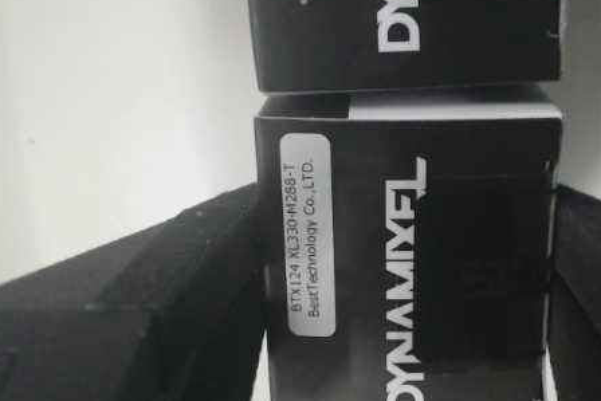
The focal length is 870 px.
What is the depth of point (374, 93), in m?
0.14
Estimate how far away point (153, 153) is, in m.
0.20
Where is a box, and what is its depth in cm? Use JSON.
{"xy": [407, 219], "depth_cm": 13.6}
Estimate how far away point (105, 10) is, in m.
0.19
